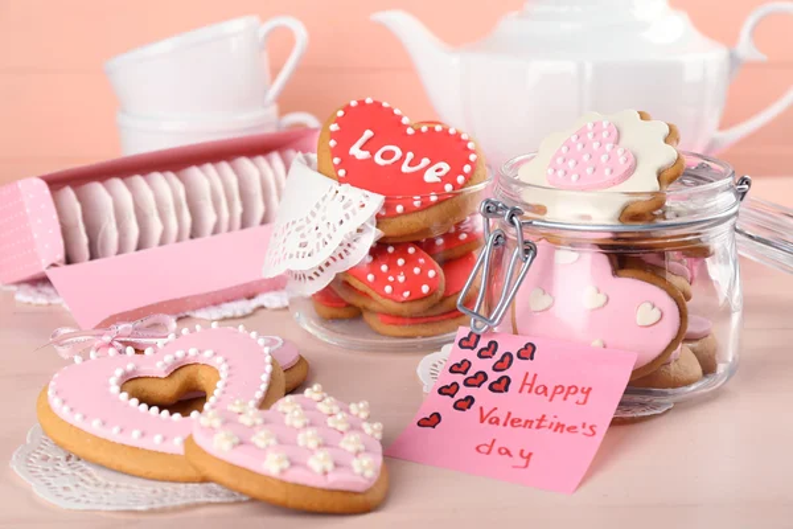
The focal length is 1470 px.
which farther the glass jar @ (631, 275) or the stacked cup @ (205, 85)	The stacked cup
the lace doily under cookie @ (103, 483) depth value	52.0 cm
camera-to-pink sticky note @ (518, 410) distance	55.4 cm
